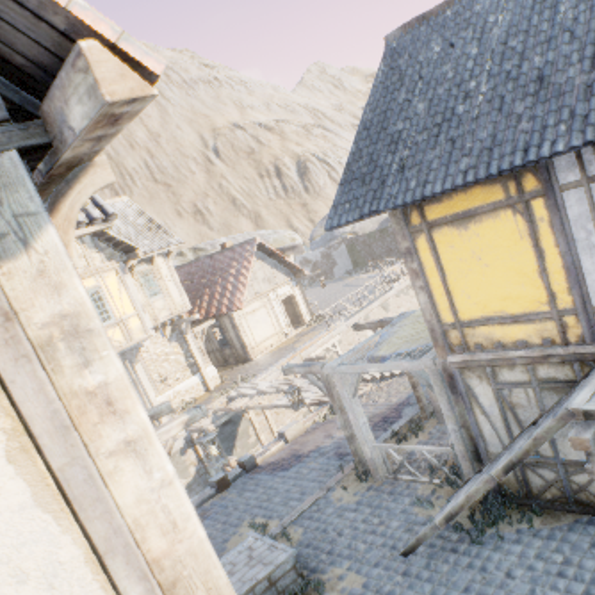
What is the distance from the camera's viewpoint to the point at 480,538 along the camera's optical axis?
30.9 ft

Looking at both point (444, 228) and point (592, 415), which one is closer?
point (592, 415)

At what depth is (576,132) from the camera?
6.56m

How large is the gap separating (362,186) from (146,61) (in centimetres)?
749

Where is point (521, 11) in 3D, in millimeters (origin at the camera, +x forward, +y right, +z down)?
(8716, 3490, -4378)

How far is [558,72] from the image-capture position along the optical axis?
7.32 metres

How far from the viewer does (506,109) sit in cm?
779

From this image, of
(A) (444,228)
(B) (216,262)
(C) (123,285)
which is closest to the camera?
(A) (444,228)

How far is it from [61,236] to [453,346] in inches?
300

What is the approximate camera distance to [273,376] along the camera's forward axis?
26.9 metres

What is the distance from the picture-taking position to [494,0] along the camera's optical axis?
31.0ft

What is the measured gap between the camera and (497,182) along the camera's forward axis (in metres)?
8.06

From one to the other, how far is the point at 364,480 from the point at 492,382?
5026mm

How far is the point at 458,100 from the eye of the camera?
8775mm

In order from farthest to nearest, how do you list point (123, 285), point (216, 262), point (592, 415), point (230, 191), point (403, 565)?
1. point (230, 191)
2. point (216, 262)
3. point (123, 285)
4. point (403, 565)
5. point (592, 415)

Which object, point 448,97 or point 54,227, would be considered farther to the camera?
point 448,97

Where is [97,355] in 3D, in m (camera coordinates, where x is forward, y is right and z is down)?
(3.10, -1.01, 0.31)

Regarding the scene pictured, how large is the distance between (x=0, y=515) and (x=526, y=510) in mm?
9220

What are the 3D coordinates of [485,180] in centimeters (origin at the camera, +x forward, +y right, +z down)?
(819, 279, -169)

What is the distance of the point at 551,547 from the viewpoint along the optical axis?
846cm

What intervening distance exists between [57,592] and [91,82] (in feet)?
7.76

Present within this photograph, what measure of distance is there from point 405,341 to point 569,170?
5292 millimetres

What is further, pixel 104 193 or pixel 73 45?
pixel 104 193
